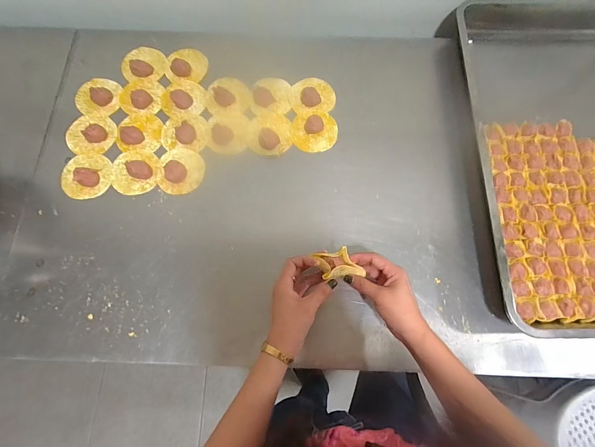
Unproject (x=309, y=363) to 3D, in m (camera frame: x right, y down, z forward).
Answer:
(0.017, 0.202, 0.434)

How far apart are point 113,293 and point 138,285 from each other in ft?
0.125

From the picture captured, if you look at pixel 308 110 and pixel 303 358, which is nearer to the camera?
pixel 303 358

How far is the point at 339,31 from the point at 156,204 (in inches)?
20.09

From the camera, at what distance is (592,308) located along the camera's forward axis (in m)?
0.426

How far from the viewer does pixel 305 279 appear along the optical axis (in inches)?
17.44

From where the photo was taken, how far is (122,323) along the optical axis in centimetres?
45.0

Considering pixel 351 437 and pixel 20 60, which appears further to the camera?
pixel 20 60

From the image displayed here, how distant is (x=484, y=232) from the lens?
49.0 cm

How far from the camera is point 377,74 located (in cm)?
59.7

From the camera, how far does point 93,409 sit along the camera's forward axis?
110.0 cm

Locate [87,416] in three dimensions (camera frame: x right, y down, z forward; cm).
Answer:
(-76.1, 69.9, 109.1)

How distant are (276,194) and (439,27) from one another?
0.484 meters

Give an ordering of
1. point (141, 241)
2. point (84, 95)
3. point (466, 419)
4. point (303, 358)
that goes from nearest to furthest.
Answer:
point (466, 419) < point (303, 358) < point (141, 241) < point (84, 95)

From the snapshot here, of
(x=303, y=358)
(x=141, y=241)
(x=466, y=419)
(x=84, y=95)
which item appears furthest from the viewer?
(x=84, y=95)

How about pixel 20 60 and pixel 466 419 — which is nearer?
pixel 466 419

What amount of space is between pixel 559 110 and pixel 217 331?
86.4 centimetres

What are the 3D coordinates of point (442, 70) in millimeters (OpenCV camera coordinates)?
(280, -296, 582)

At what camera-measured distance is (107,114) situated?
0.542m

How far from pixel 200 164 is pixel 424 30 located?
0.529 metres

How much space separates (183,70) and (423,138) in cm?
46.0

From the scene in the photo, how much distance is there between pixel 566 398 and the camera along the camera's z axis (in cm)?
68.6

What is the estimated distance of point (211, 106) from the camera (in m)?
0.548
